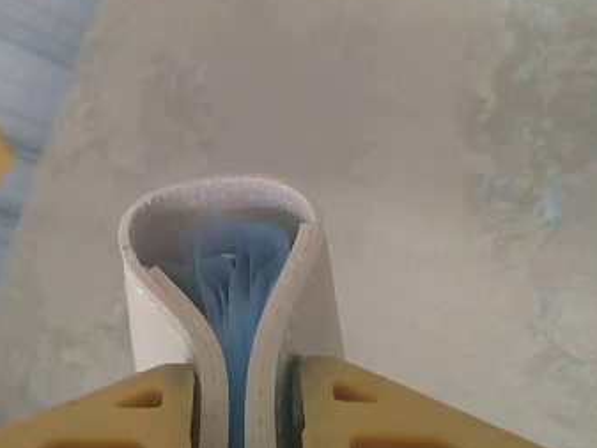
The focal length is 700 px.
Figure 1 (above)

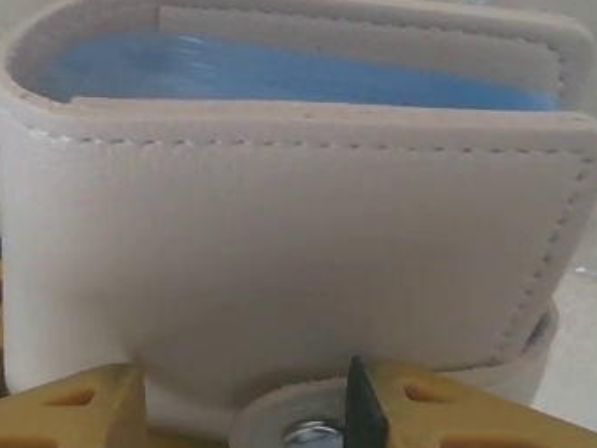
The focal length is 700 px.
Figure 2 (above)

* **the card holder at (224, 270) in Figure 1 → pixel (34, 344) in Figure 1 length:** 22.3 inches
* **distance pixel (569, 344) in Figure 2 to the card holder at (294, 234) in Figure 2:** 7.5 inches
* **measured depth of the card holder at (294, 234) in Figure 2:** 3.2 inches
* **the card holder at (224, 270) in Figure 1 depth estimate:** 4.2 inches
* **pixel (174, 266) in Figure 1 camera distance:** 4.2 inches
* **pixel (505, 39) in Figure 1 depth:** 14.1 inches
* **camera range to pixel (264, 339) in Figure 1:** 3.4 inches
